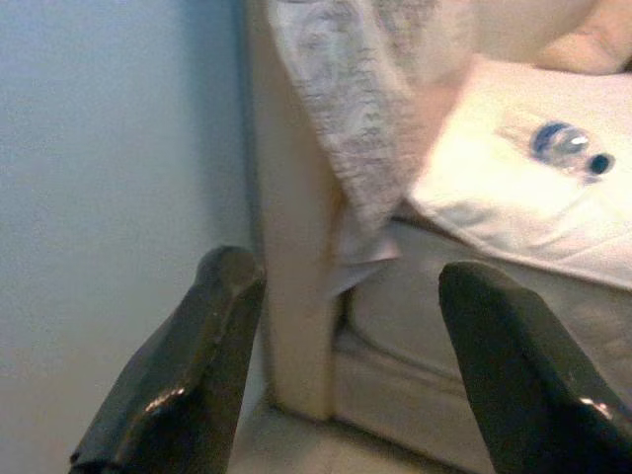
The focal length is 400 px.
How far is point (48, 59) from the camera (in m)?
0.321
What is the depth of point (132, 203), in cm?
42.9
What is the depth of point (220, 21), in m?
0.492
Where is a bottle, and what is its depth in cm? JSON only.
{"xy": [558, 143], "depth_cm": 61.6}
